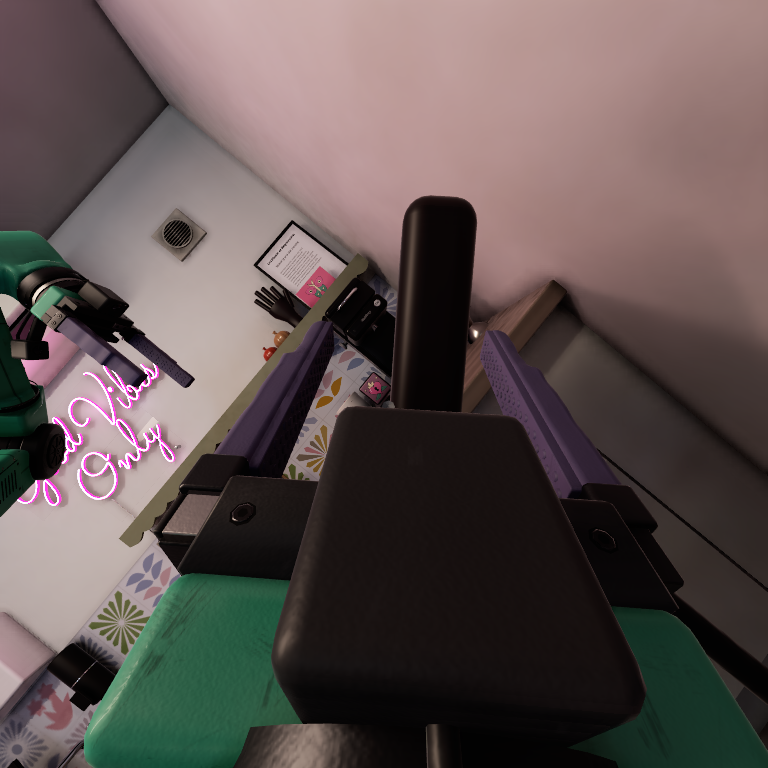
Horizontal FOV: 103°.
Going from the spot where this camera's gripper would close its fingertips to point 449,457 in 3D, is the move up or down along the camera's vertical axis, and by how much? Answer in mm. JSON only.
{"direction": "down", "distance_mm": 34}

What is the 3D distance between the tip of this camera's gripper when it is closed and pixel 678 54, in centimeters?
31.7

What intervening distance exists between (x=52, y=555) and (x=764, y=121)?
6.110ft

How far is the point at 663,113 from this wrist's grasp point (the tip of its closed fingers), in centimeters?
32.6

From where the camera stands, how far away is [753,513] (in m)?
0.569

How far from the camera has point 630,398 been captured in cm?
56.4

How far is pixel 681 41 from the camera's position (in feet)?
0.739

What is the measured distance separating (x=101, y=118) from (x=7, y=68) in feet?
0.737

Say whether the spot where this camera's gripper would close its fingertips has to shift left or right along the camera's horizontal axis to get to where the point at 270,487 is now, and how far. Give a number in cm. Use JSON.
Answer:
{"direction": "left", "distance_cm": 3.6}

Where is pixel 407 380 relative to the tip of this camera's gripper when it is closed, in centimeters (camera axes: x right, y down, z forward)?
(0.5, 2.1, 7.1)

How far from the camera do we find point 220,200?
1.117m

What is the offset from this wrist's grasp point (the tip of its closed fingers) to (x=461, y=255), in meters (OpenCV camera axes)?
(0.046, -0.073, 0.064)

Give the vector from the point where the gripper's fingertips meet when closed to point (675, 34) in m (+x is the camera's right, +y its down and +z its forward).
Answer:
(0.203, -0.234, 0.058)

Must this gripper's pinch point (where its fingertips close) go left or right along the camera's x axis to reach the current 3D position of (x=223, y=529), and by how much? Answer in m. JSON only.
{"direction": "left", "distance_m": 0.042}

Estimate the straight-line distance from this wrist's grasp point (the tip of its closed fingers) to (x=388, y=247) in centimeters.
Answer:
79.0

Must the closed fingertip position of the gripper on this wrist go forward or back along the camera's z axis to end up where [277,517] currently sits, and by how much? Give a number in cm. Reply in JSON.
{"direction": "back", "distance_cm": 10.9}

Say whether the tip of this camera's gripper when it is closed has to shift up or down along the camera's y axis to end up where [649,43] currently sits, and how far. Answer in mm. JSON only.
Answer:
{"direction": "up", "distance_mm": 241}

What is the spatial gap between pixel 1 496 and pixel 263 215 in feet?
3.485

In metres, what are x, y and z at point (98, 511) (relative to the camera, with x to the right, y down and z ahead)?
(-1.014, 0.453, 1.078)

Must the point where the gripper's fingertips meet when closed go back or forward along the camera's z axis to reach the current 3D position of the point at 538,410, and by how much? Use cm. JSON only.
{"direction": "back", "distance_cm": 6.2}
